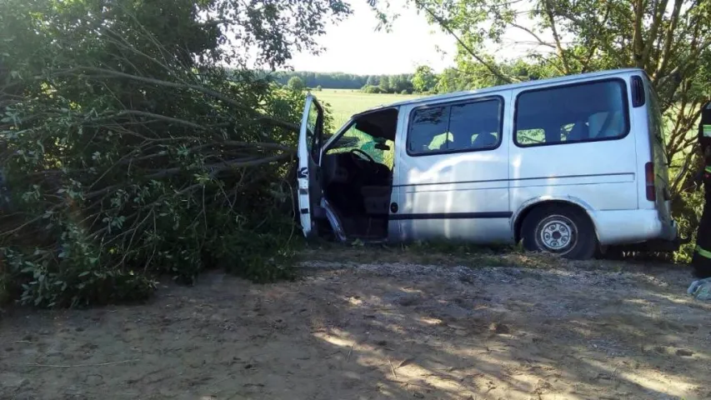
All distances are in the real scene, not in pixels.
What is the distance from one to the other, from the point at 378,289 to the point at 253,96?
373 cm

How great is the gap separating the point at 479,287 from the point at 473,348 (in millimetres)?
1304

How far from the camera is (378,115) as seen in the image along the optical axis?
23.5 ft

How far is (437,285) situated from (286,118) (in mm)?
3558

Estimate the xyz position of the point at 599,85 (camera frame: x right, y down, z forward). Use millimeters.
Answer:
(2422, -1137, 5645)

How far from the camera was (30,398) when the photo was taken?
3.23m

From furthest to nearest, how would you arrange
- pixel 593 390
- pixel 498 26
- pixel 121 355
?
1. pixel 498 26
2. pixel 121 355
3. pixel 593 390

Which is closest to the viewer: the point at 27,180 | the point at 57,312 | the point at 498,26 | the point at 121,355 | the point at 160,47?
the point at 121,355

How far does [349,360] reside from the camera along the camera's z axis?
365cm

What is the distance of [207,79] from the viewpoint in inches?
294

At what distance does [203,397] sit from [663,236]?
14.8 ft

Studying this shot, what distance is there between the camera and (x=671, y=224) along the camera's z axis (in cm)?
575

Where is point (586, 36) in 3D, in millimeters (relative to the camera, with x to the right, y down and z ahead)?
(3746, -2657, 9234)

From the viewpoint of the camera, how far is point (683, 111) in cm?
919

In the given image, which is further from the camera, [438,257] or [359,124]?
[359,124]

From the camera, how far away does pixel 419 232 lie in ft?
21.5

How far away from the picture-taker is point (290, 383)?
3.34 metres

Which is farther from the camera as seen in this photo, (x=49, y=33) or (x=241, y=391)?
(x=49, y=33)

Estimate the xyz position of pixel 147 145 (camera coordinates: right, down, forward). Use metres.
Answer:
(-2.22, -0.58, 6.07)

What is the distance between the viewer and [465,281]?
16.9 ft

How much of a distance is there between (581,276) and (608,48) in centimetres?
522

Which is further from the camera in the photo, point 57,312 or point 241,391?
point 57,312

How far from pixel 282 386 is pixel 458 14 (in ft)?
26.7
